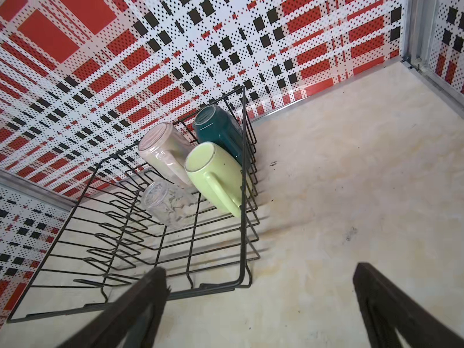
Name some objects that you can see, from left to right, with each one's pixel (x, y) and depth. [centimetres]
1. pearly white mug: [163, 147]; 35.3 cm
2. clear glass cup: [173, 206]; 37.5 cm
3. dark teal mug: [213, 124]; 33.1 cm
4. light green mug: [216, 174]; 28.9 cm

